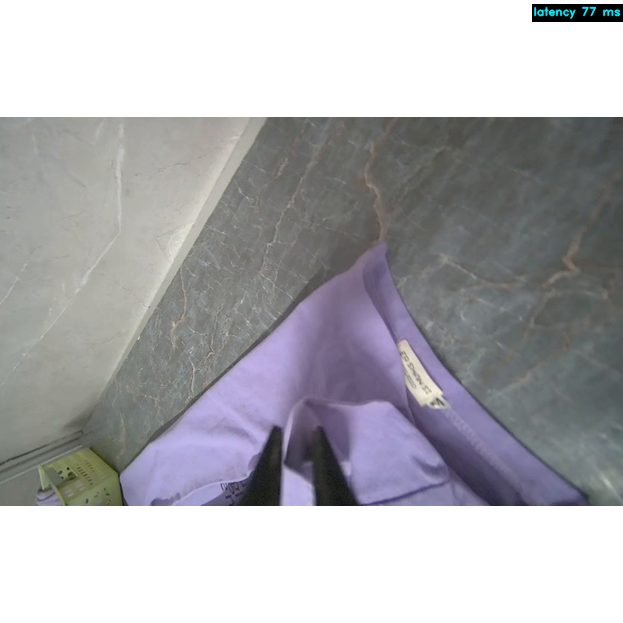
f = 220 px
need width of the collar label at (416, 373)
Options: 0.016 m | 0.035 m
0.016 m
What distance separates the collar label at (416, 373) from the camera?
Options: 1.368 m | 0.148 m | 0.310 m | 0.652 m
0.148 m
